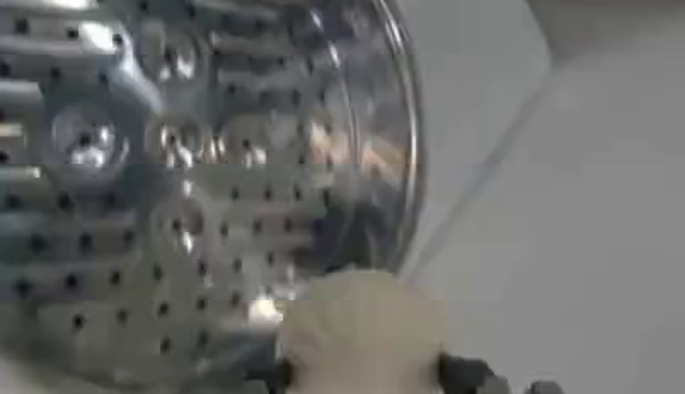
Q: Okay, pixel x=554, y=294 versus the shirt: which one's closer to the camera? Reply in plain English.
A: I can't see the shirt here.
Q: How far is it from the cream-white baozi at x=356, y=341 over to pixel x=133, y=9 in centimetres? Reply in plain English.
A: That's roughly 25.4 cm.
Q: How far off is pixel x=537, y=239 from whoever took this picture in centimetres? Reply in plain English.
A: Depth: 58.4 cm.
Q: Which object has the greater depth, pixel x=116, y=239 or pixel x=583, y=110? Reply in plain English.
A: That's pixel x=583, y=110.
